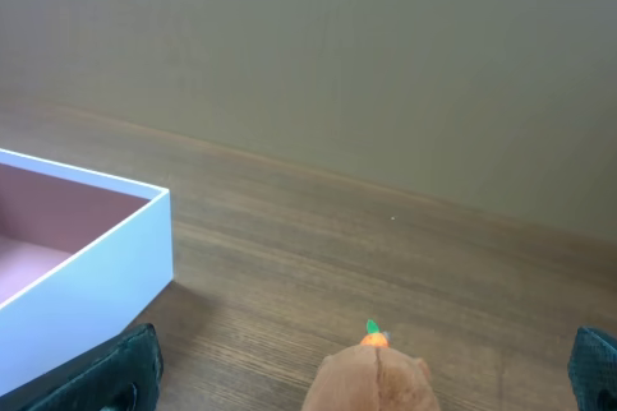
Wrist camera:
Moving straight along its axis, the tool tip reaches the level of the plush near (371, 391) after 7.6 centimeters.
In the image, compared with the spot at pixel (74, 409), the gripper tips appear higher.
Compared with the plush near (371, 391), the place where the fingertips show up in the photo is higher.
